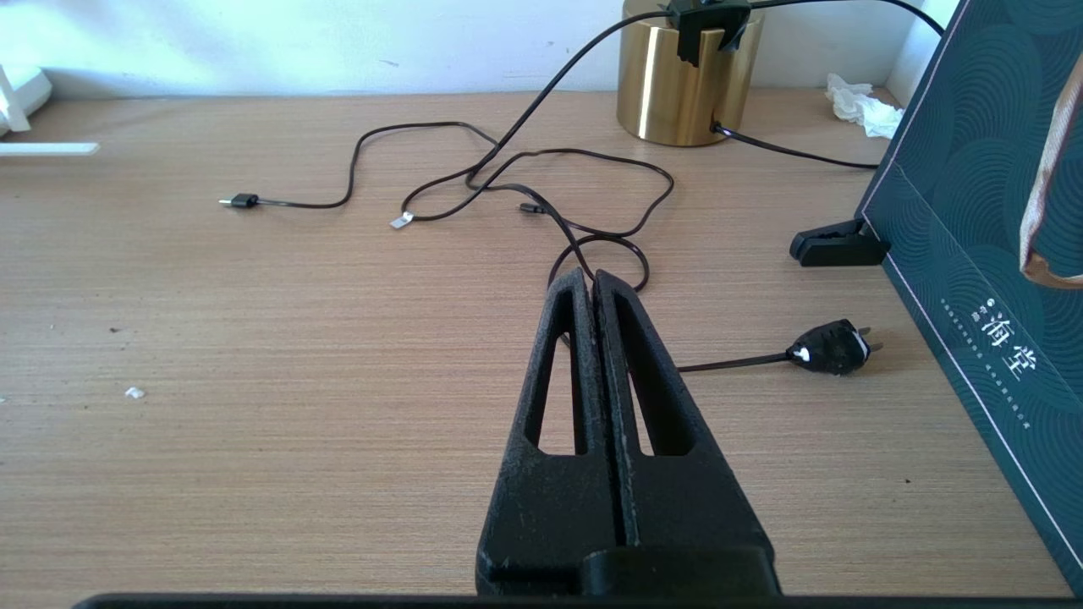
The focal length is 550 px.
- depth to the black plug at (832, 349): 33 centimeters
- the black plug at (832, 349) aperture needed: 3 centimeters
